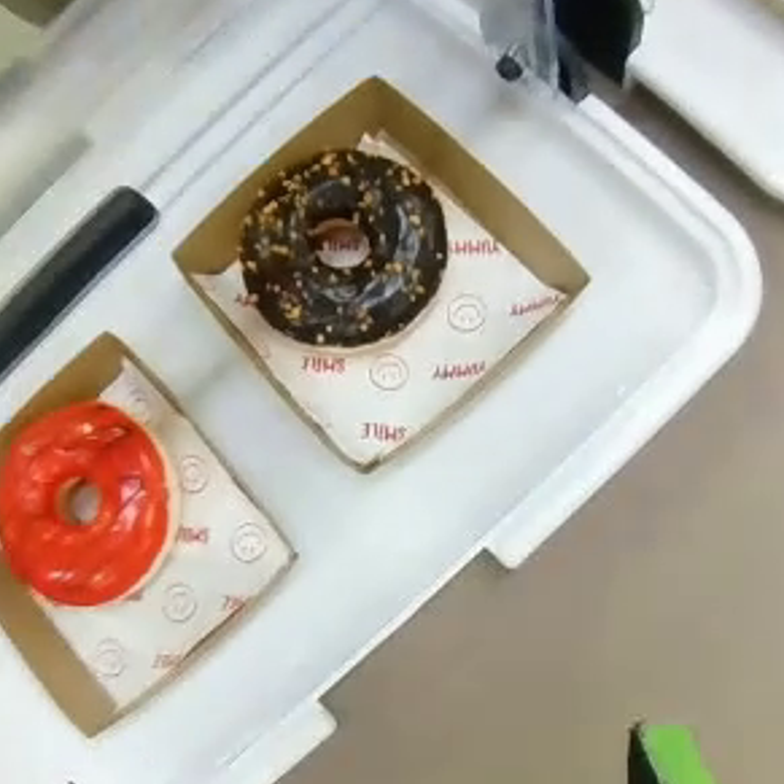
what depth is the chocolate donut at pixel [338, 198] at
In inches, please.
around 16.5in

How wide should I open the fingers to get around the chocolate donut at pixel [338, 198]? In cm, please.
around 9.1cm

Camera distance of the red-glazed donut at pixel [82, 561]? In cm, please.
around 43.1cm

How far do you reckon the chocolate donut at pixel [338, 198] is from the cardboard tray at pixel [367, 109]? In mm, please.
around 50mm

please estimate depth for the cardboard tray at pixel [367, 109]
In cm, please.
around 42.7cm

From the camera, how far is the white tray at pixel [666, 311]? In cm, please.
around 40.0cm

